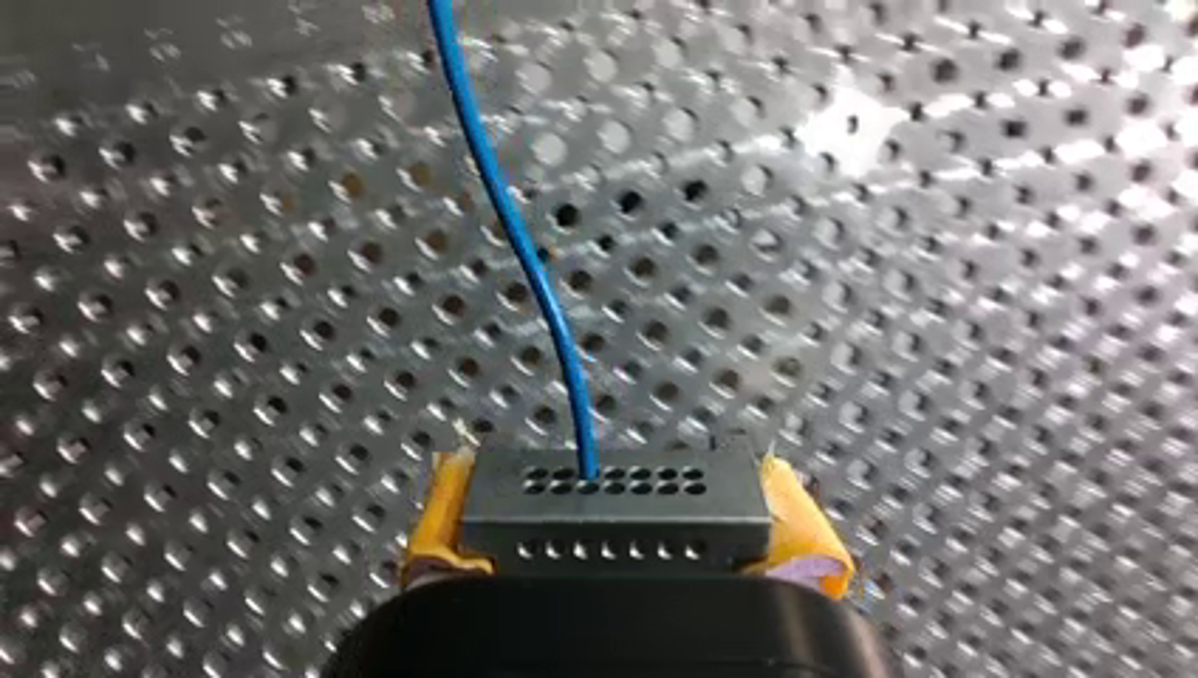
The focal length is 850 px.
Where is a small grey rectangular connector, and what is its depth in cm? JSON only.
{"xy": [671, 512], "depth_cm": 11.2}
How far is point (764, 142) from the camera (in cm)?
25.5
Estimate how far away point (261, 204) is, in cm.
24.7
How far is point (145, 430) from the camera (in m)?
0.262
